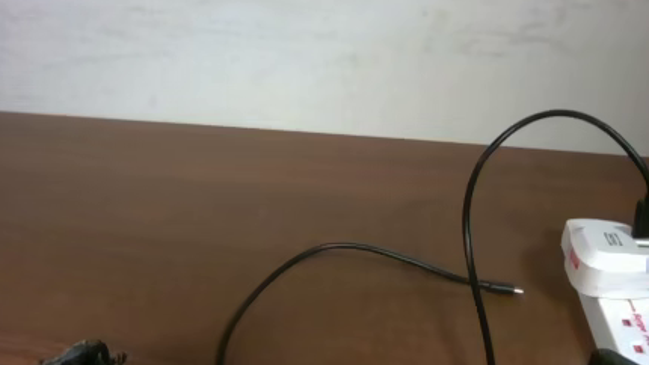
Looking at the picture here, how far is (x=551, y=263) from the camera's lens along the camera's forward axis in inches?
15.56

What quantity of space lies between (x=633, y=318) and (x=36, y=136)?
0.673 metres

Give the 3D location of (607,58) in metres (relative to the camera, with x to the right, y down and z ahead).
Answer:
(0.316, -0.139, 0.529)

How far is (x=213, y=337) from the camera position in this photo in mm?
333

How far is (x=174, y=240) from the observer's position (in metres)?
0.434

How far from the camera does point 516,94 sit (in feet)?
1.861

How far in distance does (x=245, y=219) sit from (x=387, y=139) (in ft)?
0.788

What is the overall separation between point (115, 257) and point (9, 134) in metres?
0.348

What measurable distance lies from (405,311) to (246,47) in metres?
0.392

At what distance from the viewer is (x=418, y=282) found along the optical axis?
0.378 metres

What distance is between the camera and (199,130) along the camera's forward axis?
652 mm

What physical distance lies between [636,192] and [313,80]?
385 millimetres

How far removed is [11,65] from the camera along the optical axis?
67.6cm

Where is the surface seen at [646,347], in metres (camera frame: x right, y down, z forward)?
(0.193, 0.099, 0.280)

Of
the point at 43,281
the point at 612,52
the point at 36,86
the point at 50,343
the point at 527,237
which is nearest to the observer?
the point at 50,343

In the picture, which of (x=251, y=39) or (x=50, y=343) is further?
(x=251, y=39)

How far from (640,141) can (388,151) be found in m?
0.302

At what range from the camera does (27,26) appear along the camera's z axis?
645 millimetres

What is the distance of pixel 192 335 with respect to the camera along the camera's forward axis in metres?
0.334

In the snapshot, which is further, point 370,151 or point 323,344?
point 370,151

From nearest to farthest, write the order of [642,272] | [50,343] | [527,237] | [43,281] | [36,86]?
[642,272] < [50,343] < [43,281] < [527,237] < [36,86]

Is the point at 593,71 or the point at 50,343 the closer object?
the point at 50,343

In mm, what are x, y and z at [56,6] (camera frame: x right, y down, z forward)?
(-330, -218, 625)
